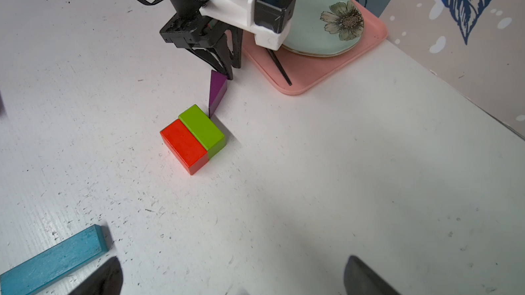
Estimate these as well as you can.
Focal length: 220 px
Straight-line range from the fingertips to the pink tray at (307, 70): three hundred forty-one millimetres.
